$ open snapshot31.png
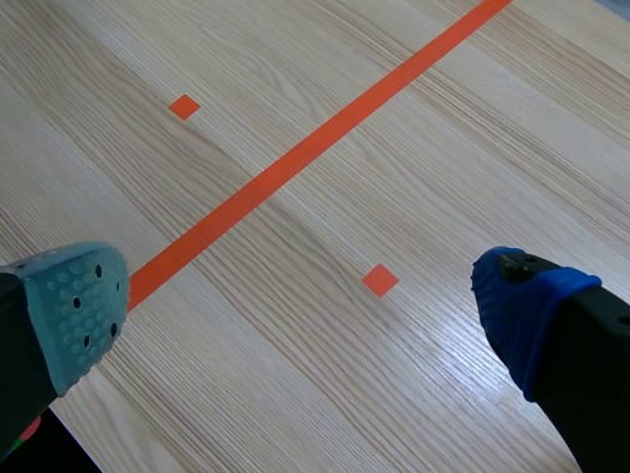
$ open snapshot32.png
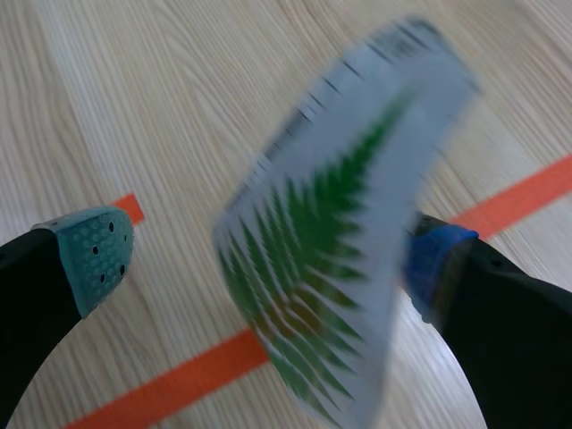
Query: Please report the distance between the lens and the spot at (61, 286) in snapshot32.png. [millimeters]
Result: 87 mm.
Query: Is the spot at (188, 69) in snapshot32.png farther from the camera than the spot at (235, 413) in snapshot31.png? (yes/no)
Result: No.
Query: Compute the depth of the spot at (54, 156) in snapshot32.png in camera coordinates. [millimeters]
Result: 217 mm.
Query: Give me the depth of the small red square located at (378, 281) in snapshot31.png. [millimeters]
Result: 340 mm.
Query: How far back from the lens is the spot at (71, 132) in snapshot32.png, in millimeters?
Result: 223 mm.
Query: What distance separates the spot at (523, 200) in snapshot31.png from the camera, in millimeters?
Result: 373 mm.
